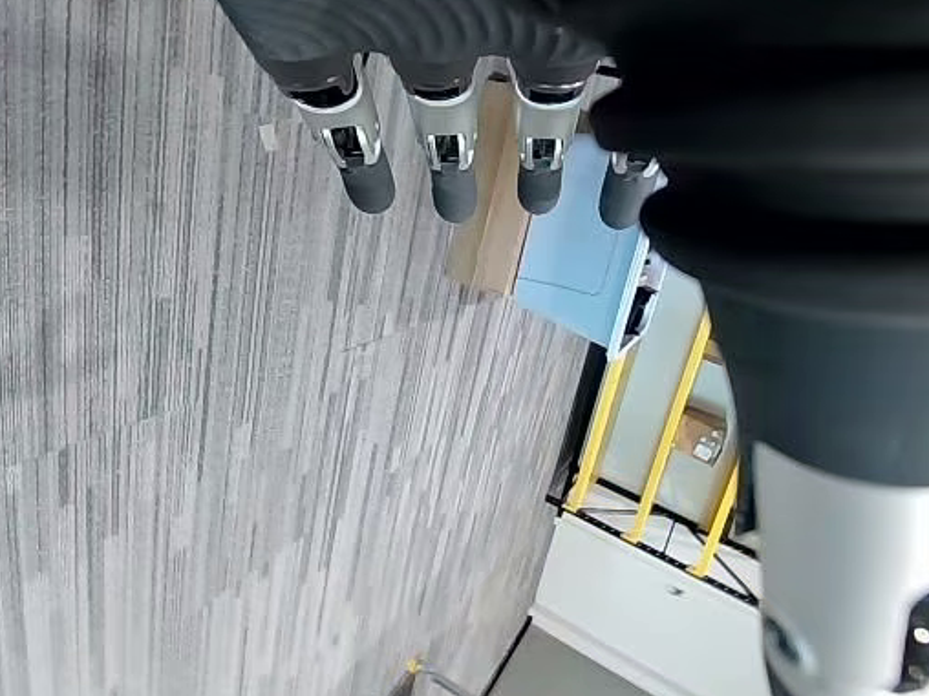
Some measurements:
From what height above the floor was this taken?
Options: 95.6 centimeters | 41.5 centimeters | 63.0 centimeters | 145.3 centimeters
63.0 centimeters
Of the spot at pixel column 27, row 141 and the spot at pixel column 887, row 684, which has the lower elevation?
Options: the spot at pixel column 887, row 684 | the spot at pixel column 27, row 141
the spot at pixel column 27, row 141
